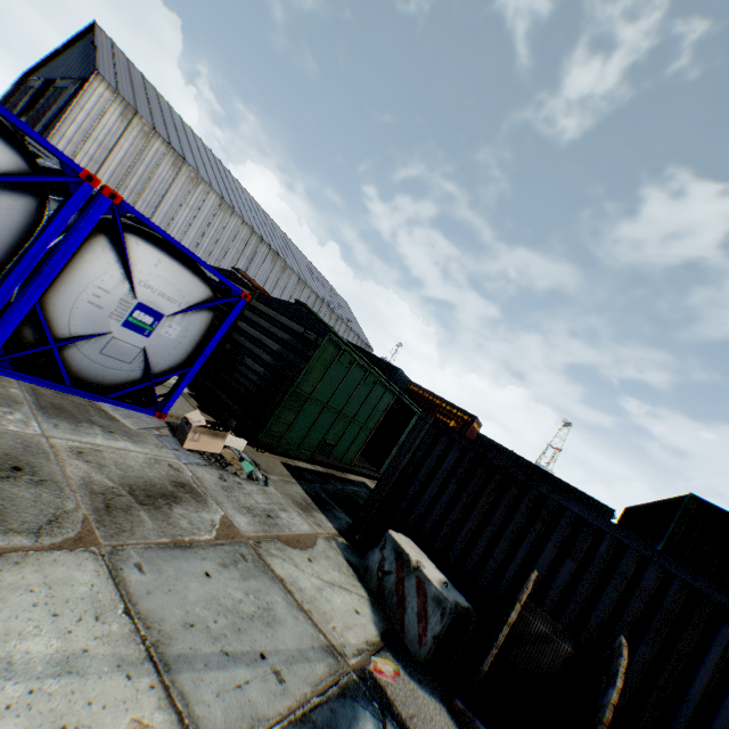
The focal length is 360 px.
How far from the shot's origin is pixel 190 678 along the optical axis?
2744mm

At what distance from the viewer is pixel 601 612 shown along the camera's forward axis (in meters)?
5.32

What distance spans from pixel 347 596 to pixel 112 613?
3.29 meters

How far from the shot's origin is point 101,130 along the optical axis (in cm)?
2564

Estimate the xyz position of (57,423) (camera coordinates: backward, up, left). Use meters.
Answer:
(-4.85, -0.78, 4.08)

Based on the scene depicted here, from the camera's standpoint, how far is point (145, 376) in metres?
6.77

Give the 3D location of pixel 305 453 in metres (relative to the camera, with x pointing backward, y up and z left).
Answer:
(-10.73, -2.63, 1.73)

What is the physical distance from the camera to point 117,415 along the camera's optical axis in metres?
6.19

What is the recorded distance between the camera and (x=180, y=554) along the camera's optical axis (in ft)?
12.9

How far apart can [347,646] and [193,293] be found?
6.03m

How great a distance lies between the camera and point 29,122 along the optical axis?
28578 millimetres

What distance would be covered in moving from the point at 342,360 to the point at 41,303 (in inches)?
249

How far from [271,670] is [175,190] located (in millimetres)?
35795

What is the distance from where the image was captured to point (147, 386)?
696 centimetres

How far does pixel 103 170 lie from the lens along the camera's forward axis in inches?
1032

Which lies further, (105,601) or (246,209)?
(246,209)

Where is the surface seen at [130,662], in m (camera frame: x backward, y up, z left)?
(-2.59, -2.11, 1.66)

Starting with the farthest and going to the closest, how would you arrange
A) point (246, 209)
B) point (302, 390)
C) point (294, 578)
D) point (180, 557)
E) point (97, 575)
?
point (246, 209), point (302, 390), point (294, 578), point (180, 557), point (97, 575)

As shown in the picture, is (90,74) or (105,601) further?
(90,74)

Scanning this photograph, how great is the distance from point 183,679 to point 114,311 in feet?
17.0

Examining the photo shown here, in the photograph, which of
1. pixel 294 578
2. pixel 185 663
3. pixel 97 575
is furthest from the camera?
pixel 294 578

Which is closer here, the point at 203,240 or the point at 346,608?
the point at 346,608

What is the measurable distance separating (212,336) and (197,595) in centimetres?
496
